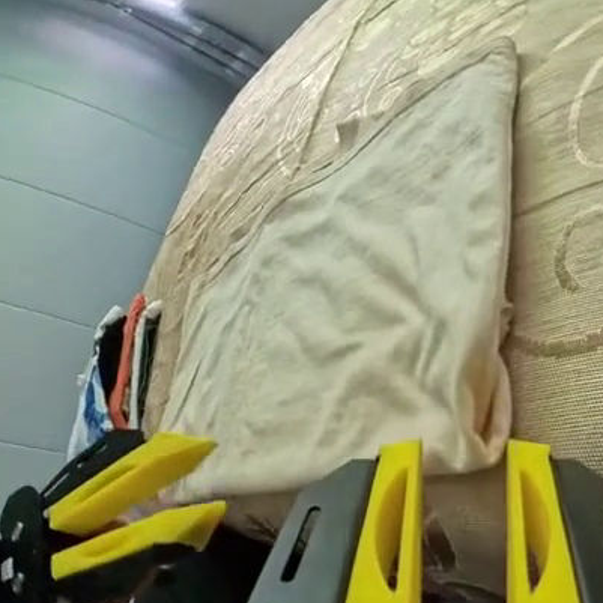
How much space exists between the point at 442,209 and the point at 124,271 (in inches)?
89.18

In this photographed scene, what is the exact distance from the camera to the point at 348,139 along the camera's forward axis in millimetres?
548

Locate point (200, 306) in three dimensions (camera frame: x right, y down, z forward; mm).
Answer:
(-183, 1, 803)

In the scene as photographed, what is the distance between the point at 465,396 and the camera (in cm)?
19.9

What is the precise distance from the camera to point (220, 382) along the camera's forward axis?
55.3 cm

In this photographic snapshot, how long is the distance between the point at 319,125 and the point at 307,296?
1.293 feet

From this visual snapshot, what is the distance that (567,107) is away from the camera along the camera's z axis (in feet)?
0.878

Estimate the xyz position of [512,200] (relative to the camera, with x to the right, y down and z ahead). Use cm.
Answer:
(13.4, -7.6, 26.8)

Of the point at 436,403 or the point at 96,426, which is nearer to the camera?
the point at 436,403

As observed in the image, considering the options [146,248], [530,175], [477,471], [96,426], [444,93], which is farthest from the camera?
[146,248]

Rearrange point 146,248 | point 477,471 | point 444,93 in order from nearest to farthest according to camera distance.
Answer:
1. point 477,471
2. point 444,93
3. point 146,248

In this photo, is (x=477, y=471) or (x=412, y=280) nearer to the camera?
(x=477, y=471)

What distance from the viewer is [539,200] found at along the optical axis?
245 mm

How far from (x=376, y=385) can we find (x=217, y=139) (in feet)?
5.938

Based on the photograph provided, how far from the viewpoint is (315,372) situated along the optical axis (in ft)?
1.170

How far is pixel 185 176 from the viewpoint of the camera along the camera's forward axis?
2592mm

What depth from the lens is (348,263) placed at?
1.266 ft

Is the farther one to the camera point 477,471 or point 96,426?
point 96,426

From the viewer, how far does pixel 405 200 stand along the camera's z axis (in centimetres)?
34.9

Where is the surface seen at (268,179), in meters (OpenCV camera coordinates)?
(-0.070, -0.227, 0.825)

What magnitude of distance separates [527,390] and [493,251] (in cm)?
8.0

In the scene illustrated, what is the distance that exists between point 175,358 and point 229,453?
503mm

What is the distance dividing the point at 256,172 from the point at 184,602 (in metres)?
0.796
